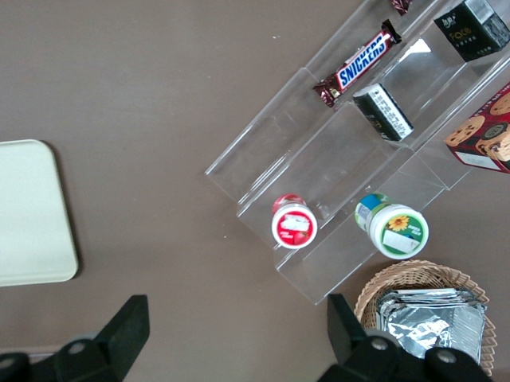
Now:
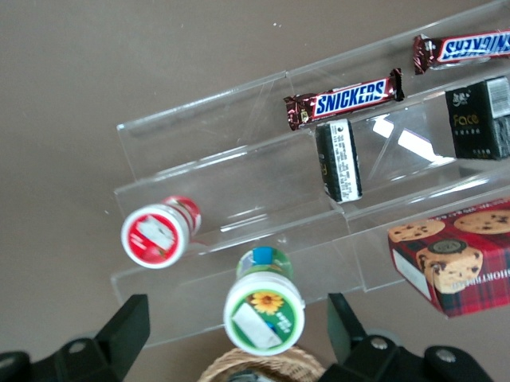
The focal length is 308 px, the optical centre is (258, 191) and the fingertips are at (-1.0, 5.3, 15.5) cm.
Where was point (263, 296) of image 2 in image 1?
[394, 220]
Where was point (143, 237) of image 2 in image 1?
[288, 230]
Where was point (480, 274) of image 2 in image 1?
out of view
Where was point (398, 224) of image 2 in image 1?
[447, 133]
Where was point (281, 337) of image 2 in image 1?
[417, 239]
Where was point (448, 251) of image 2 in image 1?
[496, 133]
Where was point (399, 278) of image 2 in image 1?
[469, 169]
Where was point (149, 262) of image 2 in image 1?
[300, 244]
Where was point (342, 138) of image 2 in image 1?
[381, 97]
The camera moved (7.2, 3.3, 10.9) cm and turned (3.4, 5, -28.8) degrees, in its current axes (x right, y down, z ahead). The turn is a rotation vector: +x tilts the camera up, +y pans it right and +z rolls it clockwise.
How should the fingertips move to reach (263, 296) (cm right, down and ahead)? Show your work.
Match in image 1: (394, 220)
Lens distortion: small
Without the rotation = (394, 220) rotated by (-3.4, -5, 28.8) degrees = (331, 291)
Disparity in x = 331 - 263 = 68 px
Pixels from centre = 331 - 258 = 73 px
Depth = (focal length * move right - pixels from centre * move ahead) / disparity = (308 * 7.2 - 73 * 10.9) / 68 = (2217.6 - 795.7) / 68 = 1421.9 / 68 = 20.9 cm
Right of the camera = (x - centre x) * depth / focal length = (263 - 258) * 20.9 / 308 = 0.3 cm
Down from the camera = (y - centre y) * depth / focal length = (296 - 191) * 20.9 / 308 = 7.1 cm
Offset = (right, down, depth) - fingertips = (0.3, 7.1, 20.9) - (-1.0, 5.3, 15.5) = (1.3, 1.8, 5.4) cm
If I closed now, would that point be between the fingertips? no
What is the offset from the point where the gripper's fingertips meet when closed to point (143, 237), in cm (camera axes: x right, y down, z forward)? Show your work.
Match in image 1: (288, 230)
Lens distortion: small
Without the rotation = (288, 230) rotated by (-3.4, -5, 28.8) degrees = (235, 251)
Disparity in x = 235 - 143 = 92 px
Pixels from centre = 235 - 258 = -23 px
Depth = (focal length * move right - pixels from centre * move ahead) / disparity = (308 * 7.2 - (-23) * 10.9) / 92 = (2217.6 - (-250.7)) / 92 = 2468.3 / 92 = 26.8 cm
Right of the camera = (x - centre x) * depth / focal length = (143 - 258) * 26.8 / 308 = -10.0 cm
Down from the camera = (y - centre y) * depth / focal length = (237 - 191) * 26.8 / 308 = 4.0 cm
Offset = (right, down, depth) - fingertips = (-10.0, 4.0, 26.8) - (-1.0, 5.3, 15.5) = (-9.0, -1.3, 11.3) cm
If I closed now, would that point be between the fingertips? no
